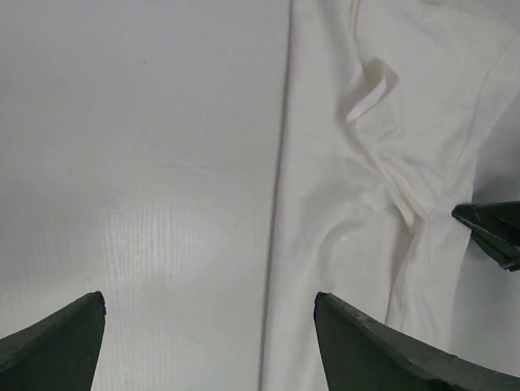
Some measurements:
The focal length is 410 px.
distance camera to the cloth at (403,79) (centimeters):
40.4
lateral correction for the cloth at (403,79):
right
